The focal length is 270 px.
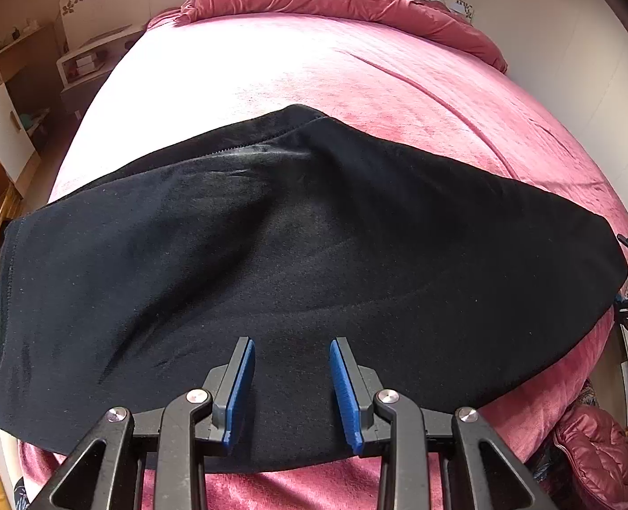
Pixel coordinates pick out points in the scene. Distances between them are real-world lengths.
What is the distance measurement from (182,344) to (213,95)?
0.994 ft

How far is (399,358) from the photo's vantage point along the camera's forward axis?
144mm

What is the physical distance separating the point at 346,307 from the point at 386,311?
25 mm

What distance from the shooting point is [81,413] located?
97mm

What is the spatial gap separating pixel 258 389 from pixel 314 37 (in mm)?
688

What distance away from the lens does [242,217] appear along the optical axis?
16.6 centimetres

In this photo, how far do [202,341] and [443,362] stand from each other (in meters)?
0.142

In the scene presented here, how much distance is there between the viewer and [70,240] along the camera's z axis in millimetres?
146

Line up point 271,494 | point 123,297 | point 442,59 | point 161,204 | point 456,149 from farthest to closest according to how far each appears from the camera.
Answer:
point 442,59, point 456,149, point 161,204, point 123,297, point 271,494

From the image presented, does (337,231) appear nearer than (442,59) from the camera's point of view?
Yes

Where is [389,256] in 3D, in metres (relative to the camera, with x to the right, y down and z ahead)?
(0.050, 0.000, 0.177)

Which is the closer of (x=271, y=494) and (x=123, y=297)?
(x=271, y=494)

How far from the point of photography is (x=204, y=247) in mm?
153

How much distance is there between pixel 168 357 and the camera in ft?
0.405

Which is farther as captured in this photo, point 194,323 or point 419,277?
point 419,277

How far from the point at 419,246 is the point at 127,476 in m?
0.200

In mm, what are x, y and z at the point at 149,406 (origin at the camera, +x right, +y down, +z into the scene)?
(-86, 79, 108)

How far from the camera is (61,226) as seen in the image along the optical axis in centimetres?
15.2

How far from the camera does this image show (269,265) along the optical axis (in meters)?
0.162

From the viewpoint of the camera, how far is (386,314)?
0.156 m

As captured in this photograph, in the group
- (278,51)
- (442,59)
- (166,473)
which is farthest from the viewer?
(442,59)

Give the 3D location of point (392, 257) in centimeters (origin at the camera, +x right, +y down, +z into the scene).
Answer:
(5.2, 0.1, 17.7)

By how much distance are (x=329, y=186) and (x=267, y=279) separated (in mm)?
83
